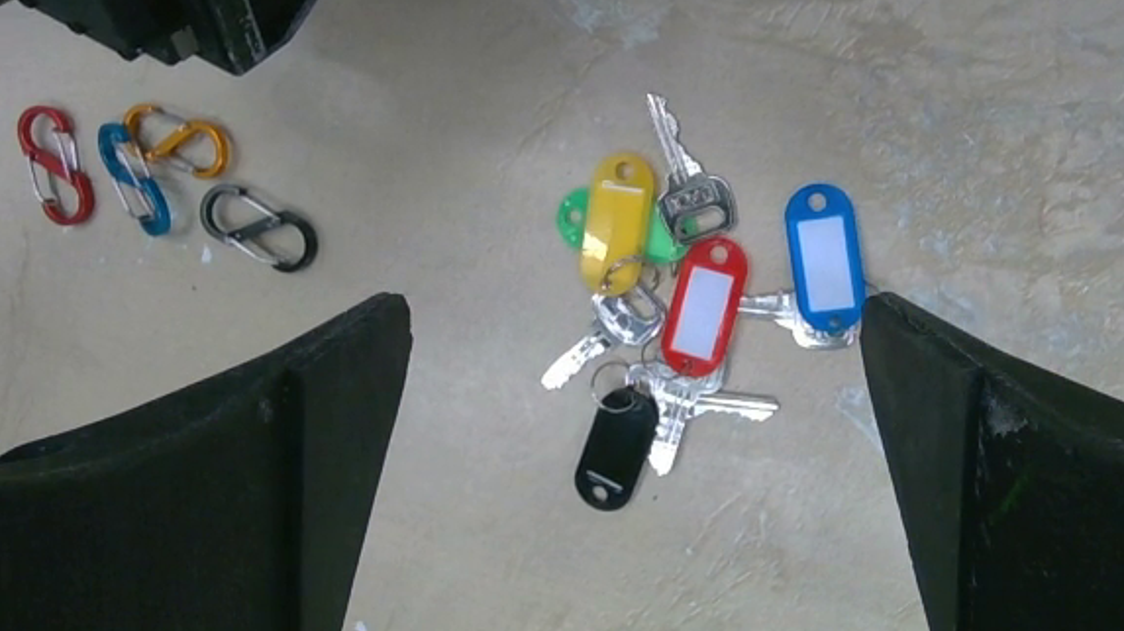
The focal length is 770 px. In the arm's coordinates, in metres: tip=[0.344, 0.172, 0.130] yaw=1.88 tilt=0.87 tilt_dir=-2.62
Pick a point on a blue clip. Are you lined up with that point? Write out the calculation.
Blue clip: pixel (122, 159)
Spot straight below the gripper: (718, 260)
Offset right in the picture ≈ -0.243 m
Offset up in the picture ≈ 0.038 m
Picture right, in the arm's axes = (cos(yaw), sin(yaw)) = (cos(1.88), sin(1.88)) = (-0.304, 0.953)
Picture up, in the arm's axes = (-sin(yaw), cos(yaw)) = (-0.953, -0.304)
Move = offset right × picture right + offset up × picture up = -0.243 × (-0.304, 0.953) + 0.038 × (-0.953, -0.304) = (0.038, -0.243) m
Goal = tip + move = (0.344, 0.172) + (0.038, -0.243) = (0.382, -0.071) m
Length of the move = √(0.038² + (-0.243)²) = 0.246 m
Lined up (within 0.02 m)? 0.246 ≥ 0.02, so no
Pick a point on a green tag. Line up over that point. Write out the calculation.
Green tag: pixel (662, 249)
Spot straight below the gripper: (718, 260)
Offset right in the picture ≈ -0.019 m
Offset up in the picture ≈ 0.004 m
Picture right, in the arm's axes = (cos(yaw), sin(yaw)) = (cos(1.88), sin(1.88)) = (-0.304, 0.953)
Picture up, in the arm's axes = (-sin(yaw), cos(yaw)) = (-0.953, -0.304)
Move = offset right × picture right + offset up × picture up = -0.019 × (-0.304, 0.953) + 0.004 × (-0.953, -0.304) = (0.002, -0.019) m
Goal = tip + move = (0.344, 0.172) + (0.002, -0.019) = (0.346, 0.153) m
Length of the move = √(0.002² + (-0.019)²) = 0.019 m
Lined up already (within 0.02 m)? 0.019 < 0.02, so yes
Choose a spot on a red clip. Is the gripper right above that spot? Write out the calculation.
Red clip: pixel (61, 161)
Spot straight below the gripper: (718, 260)
Offset right in the picture ≈ -0.278 m
Offset up in the picture ≈ 0.037 m
Picture right, in the arm's axes = (cos(yaw), sin(yaw)) = (cos(1.88), sin(1.88)) = (-0.304, 0.953)
Picture up, in the arm's axes = (-sin(yaw), cos(yaw)) = (-0.953, -0.304)
Move = offset right × picture right + offset up × picture up = -0.278 × (-0.304, 0.953) + 0.037 × (-0.953, -0.304) = (0.049, -0.276) m
Goal = tip + move = (0.344, 0.172) + (0.049, -0.276) = (0.393, -0.104) m
Length of the move = √(0.049² + (-0.276)²) = 0.280 m
Lined up (within 0.02 m)? 0.280 ≥ 0.02, so no
